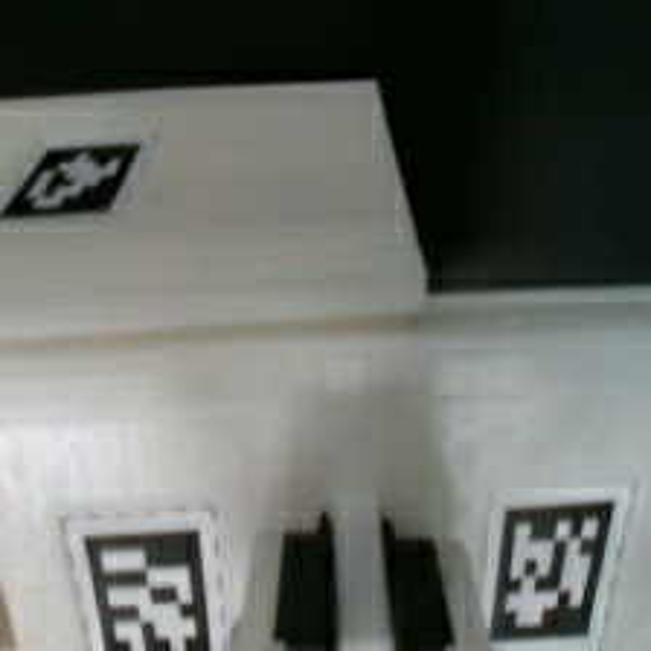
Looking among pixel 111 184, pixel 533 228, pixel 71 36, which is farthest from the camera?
pixel 533 228

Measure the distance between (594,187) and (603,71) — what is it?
18 mm

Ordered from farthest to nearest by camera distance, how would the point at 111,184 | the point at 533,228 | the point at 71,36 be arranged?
1. the point at 533,228
2. the point at 71,36
3. the point at 111,184

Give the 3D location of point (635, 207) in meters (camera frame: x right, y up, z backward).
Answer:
(0.087, 0.018, -0.131)

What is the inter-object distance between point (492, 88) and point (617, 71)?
3.3 cm

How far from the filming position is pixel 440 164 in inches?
4.88

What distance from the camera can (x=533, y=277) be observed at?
0.444 feet

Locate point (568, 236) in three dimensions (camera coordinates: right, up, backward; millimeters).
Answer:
(68, 14, -132)

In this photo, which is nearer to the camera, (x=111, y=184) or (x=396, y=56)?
(x=111, y=184)

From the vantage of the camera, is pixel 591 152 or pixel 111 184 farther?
pixel 591 152

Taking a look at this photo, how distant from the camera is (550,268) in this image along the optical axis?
13.5 cm

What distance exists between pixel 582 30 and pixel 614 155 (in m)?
0.023

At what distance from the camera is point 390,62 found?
4.56 inches

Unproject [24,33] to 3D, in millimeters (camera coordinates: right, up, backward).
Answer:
(-73, 39, -110)

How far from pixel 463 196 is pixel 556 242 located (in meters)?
0.030

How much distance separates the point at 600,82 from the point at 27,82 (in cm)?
14.5

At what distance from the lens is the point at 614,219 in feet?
0.431

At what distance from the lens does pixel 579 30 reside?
4.58 inches

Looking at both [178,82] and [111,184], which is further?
[178,82]

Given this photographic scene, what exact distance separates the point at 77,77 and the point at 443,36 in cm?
9.0

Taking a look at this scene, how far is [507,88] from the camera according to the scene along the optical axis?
0.392 ft

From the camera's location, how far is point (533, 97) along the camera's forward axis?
120 millimetres

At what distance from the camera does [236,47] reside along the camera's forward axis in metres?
0.113
